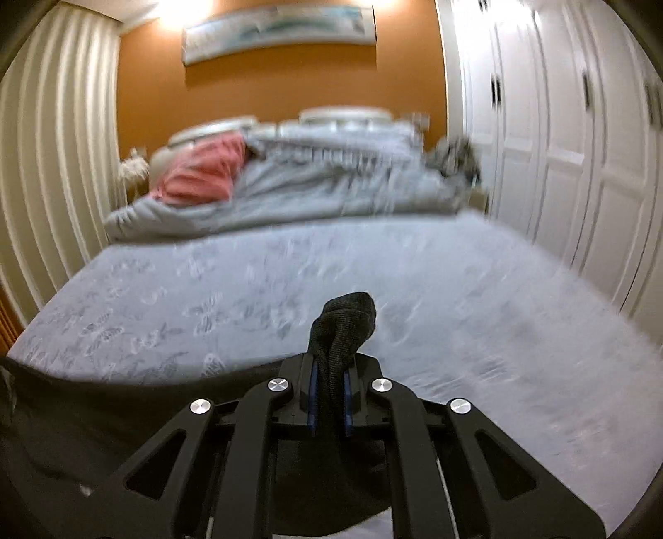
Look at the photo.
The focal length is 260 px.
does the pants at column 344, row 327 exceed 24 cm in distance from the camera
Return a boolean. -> False
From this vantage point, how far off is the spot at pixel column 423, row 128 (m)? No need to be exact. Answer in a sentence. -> The camera sees the spot at pixel column 423, row 128 at a depth of 1.57 m.
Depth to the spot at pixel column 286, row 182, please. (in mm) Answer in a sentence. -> The spot at pixel column 286, row 182 lies at roughly 1015 mm from the camera.
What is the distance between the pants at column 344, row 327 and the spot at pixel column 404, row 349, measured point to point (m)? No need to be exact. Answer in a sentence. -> The pants at column 344, row 327 and the spot at pixel column 404, row 349 sit about 0.27 m from each other.
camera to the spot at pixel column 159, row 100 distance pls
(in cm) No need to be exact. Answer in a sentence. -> The distance from the camera to the spot at pixel column 159, row 100 is 128 cm.
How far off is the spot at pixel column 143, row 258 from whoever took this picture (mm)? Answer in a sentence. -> The spot at pixel column 143, row 258 lies at roughly 693 mm from the camera.
